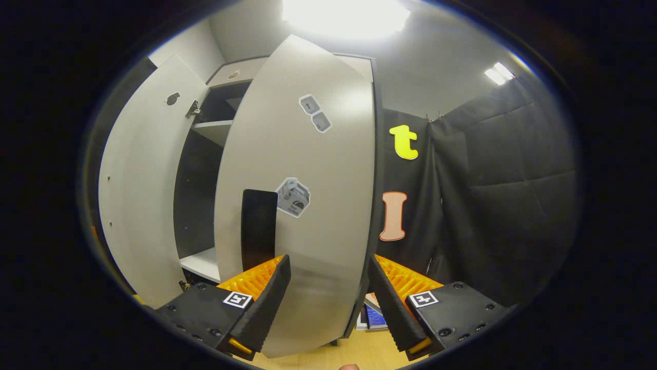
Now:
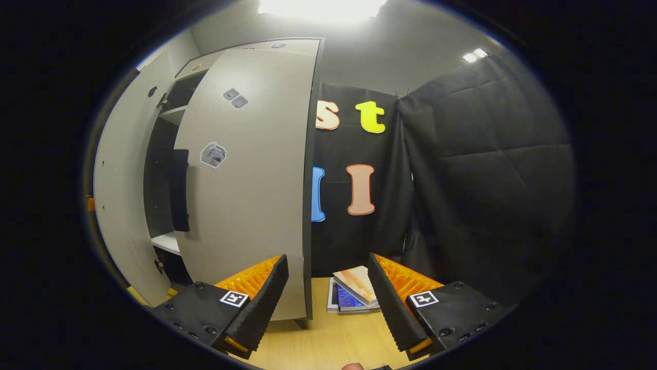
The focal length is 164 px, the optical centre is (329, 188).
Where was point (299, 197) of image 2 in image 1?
[365, 239]
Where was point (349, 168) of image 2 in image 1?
[384, 196]
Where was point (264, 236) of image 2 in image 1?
[328, 275]
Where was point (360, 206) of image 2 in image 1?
[391, 232]
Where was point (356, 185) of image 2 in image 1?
[389, 212]
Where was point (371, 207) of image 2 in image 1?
[402, 234]
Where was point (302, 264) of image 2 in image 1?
[355, 297]
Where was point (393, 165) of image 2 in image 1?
[424, 193]
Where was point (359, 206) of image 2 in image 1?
[390, 232]
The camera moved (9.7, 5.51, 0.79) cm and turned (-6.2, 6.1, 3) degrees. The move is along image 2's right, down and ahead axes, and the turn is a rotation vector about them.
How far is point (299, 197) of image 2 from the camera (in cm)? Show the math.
Same point in image 1: (365, 239)
Lens distortion: too large to triangulate
Estimated depth ~ 30.1 cm
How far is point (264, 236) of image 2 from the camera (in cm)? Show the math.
Same point in image 1: (328, 275)
Lens distortion: too large to triangulate
Estimated depth ~ 27.1 cm
